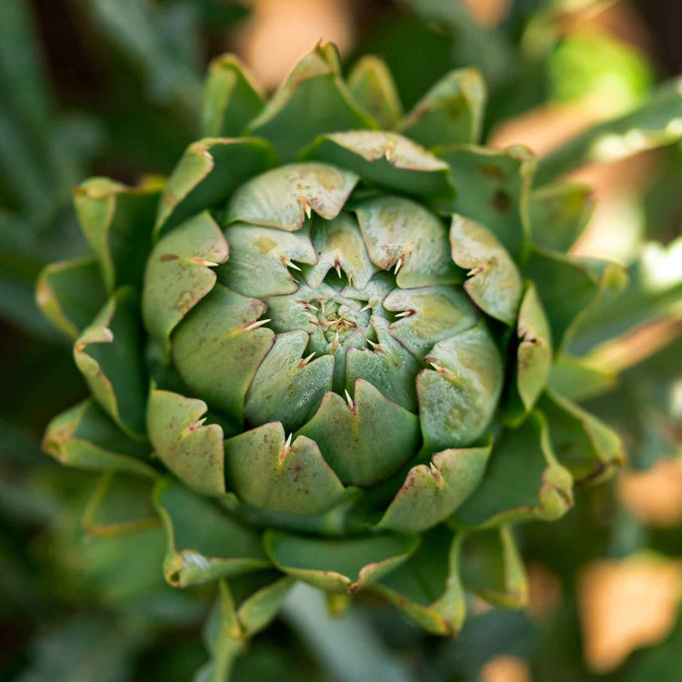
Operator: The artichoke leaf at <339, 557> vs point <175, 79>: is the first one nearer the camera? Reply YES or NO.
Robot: YES.
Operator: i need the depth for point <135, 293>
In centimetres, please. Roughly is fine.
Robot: 29 centimetres.
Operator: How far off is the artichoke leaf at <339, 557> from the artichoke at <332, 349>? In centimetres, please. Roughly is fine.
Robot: 4 centimetres.
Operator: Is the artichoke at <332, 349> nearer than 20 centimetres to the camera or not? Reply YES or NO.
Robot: NO.
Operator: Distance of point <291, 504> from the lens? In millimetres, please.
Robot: 272 millimetres.
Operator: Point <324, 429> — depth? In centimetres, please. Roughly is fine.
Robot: 26 centimetres.
